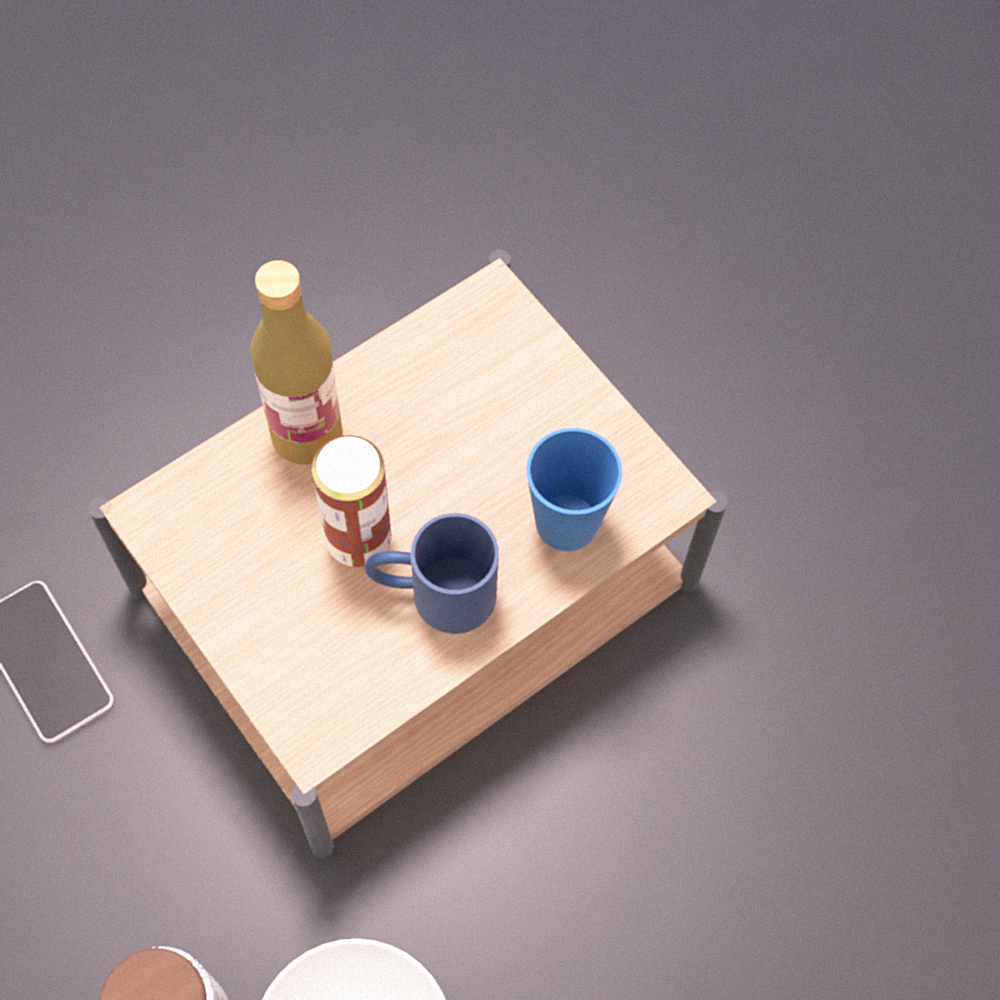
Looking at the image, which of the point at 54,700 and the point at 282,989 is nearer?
the point at 282,989

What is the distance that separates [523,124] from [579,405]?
47.1 centimetres

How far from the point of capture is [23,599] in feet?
4.645

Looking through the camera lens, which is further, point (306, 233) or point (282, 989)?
point (306, 233)

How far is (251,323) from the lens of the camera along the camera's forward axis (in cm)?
155.4

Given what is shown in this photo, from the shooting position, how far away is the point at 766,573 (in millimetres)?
1451

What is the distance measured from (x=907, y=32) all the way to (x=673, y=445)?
1.928 ft

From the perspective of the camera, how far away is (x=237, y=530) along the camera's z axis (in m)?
1.266

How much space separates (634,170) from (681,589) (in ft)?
1.551

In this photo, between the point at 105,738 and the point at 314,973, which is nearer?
the point at 314,973

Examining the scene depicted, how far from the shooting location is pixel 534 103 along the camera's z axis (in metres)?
1.678

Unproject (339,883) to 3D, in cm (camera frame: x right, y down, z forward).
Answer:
(-13.5, 32.3, 132.2)

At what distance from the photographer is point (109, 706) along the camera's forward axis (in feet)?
4.515

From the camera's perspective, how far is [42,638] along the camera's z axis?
1400mm

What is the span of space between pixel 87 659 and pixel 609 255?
2.132ft

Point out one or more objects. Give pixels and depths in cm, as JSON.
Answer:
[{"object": "cup", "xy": [572, 484], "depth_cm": 126.8}, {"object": "bottle", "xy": [293, 368], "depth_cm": 115.9}]

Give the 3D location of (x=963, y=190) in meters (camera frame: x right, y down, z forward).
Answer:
(0.485, -0.324, 1.642)

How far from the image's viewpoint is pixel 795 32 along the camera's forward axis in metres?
1.728
